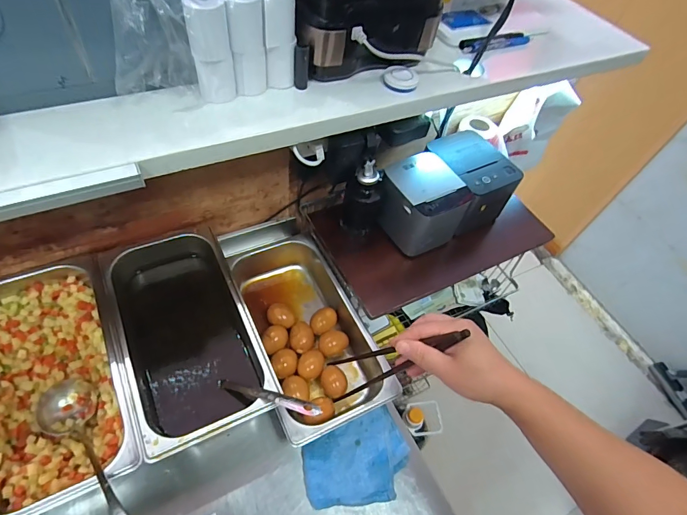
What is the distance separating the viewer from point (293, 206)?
29.21 inches

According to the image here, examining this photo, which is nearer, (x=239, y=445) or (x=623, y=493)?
(x=623, y=493)

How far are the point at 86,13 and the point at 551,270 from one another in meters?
1.976

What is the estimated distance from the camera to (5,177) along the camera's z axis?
40.0 centimetres

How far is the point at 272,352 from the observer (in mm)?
602

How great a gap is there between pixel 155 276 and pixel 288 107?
33.9 cm

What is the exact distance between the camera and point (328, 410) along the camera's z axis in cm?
57.1

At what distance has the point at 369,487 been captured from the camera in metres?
0.532

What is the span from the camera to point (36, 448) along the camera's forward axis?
488 mm

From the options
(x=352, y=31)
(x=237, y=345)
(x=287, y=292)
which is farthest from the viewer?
(x=287, y=292)

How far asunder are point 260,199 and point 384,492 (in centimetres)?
49.0

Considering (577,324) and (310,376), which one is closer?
(310,376)

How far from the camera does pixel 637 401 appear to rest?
1.606 metres

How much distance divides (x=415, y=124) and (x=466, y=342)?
36.2 centimetres

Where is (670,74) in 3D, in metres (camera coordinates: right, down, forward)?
(1.077, -0.601, 1.382)

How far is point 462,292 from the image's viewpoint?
0.885m

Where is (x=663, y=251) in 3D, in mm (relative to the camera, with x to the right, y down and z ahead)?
(1220, -20, 1564)

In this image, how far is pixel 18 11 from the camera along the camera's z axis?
39.6 centimetres

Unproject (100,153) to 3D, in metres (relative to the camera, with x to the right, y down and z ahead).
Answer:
(-0.269, -0.114, 0.438)

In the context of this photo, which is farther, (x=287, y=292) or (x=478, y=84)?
(x=287, y=292)

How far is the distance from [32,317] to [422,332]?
1.793 feet

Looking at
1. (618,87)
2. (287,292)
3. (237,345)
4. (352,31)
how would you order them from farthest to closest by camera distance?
(618,87) → (287,292) → (237,345) → (352,31)

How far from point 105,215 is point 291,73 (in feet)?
1.075
